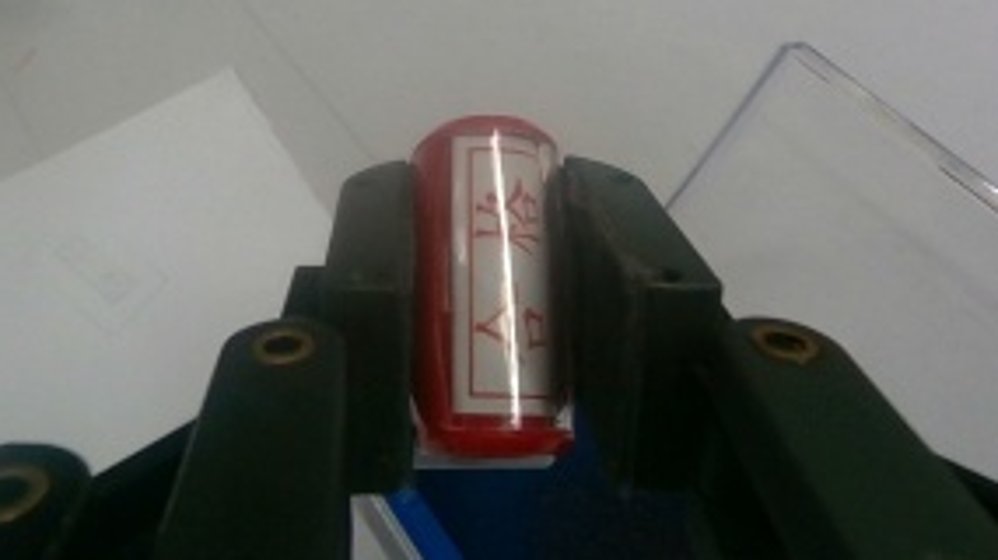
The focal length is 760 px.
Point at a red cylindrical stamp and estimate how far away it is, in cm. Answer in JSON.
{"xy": [488, 390], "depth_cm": 8.6}
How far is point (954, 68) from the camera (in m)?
0.269
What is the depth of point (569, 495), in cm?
18.3
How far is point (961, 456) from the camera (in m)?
0.199
